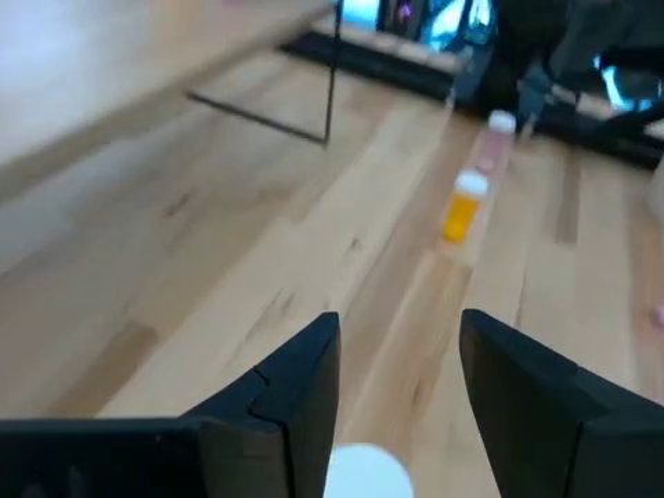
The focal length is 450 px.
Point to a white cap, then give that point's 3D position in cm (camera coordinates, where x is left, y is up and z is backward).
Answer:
(368, 472), at (-1.6, -9.6, -19.1)

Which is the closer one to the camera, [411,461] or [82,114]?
[82,114]

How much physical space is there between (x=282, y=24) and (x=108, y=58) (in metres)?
0.133

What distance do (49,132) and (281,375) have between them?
0.191m

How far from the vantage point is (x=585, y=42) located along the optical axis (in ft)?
1.692

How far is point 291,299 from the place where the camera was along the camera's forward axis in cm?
34.1

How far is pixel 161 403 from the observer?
272 mm

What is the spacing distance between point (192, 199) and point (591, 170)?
0.464m

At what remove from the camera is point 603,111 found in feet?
1.986

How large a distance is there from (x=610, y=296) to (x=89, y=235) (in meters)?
0.442

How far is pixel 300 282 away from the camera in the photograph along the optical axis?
0.353 metres

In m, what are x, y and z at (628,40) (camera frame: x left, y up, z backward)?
(-0.351, 0.246, -0.506)

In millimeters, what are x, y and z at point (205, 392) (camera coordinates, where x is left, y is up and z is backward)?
(78, -89, -281)

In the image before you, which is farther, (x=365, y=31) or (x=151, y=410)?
(x=365, y=31)

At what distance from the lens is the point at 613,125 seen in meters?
0.552

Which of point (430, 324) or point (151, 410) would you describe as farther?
point (430, 324)

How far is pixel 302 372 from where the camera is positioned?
7.3 cm

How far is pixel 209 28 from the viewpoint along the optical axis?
0.313 metres
